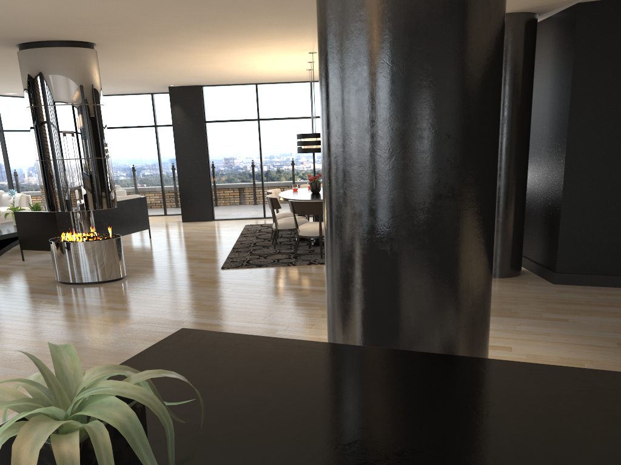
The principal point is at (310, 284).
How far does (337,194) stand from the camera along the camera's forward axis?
2305mm

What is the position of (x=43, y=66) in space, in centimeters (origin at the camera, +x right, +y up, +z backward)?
(-291, 237, -584)

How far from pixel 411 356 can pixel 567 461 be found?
48 centimetres

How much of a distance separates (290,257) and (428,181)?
17.4ft

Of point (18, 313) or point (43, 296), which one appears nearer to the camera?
point (18, 313)

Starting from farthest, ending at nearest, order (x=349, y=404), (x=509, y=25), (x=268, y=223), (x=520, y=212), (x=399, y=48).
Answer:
(x=268, y=223) > (x=520, y=212) > (x=509, y=25) > (x=399, y=48) > (x=349, y=404)

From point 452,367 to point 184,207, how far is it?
10.7 m

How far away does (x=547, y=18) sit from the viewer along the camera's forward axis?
5.61 meters

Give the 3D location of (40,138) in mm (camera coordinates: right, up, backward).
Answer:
(-3063, 1648, -6084)

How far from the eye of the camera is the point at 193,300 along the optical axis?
565cm

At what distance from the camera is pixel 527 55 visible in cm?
544

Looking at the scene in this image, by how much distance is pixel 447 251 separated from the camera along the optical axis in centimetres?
234

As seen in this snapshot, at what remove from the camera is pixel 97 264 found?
253 inches

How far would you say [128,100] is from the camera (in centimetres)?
1196

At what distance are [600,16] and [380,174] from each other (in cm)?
419

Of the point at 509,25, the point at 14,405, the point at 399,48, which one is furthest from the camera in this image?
the point at 509,25

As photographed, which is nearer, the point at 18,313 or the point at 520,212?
the point at 18,313

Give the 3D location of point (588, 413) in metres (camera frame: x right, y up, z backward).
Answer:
(0.53, -0.25, -1.01)

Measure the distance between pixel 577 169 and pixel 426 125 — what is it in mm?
3913

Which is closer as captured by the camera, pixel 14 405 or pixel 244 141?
pixel 14 405

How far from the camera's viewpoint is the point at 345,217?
230 cm

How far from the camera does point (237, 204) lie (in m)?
11.4

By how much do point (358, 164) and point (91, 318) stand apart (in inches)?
153
